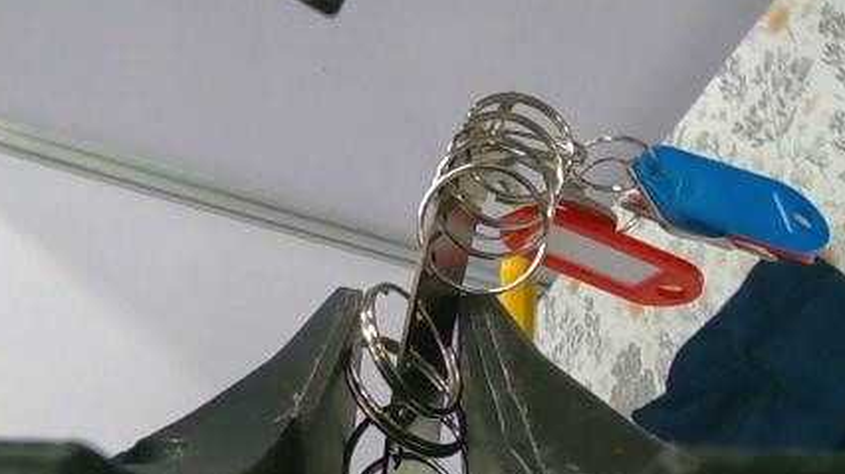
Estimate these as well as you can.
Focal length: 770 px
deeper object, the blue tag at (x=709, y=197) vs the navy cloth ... the navy cloth
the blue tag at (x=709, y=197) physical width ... 1.5 centimeters
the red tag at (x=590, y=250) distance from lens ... 15.9 centimeters
